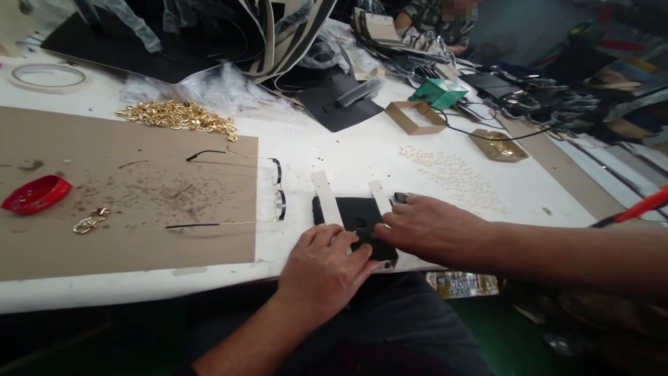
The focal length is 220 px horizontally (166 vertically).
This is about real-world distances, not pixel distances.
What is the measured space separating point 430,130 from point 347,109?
0.296 meters

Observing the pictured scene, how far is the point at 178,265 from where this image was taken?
0.252 metres

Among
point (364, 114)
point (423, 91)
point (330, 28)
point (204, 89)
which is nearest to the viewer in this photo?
point (204, 89)

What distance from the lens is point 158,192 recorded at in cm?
29.1

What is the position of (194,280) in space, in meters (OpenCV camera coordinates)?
(-0.157, 0.138, 0.245)

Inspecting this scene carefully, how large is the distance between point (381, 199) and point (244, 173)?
9.99 inches

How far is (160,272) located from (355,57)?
1.078m

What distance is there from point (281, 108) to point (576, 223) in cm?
88.5

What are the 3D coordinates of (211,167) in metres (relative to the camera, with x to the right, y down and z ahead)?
(-0.203, -0.045, 0.344)

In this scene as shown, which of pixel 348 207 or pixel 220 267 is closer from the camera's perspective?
pixel 220 267

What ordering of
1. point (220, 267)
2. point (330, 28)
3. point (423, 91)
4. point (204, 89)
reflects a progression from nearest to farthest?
point (220, 267), point (204, 89), point (423, 91), point (330, 28)

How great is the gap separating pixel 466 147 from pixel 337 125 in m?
0.453

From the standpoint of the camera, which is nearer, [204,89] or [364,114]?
[204,89]

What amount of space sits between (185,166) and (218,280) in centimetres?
22.7

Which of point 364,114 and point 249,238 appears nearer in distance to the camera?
point 249,238

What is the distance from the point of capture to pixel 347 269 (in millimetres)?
256

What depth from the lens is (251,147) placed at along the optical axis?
398 mm

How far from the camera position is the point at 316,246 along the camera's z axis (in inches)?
10.90

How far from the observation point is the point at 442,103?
0.868 m

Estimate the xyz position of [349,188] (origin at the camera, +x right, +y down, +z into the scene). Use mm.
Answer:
(28, 0, 414)

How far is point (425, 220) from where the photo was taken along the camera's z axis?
9.62 inches

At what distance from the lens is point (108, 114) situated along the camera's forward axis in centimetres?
32.7

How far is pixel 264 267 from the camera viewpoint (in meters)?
0.282
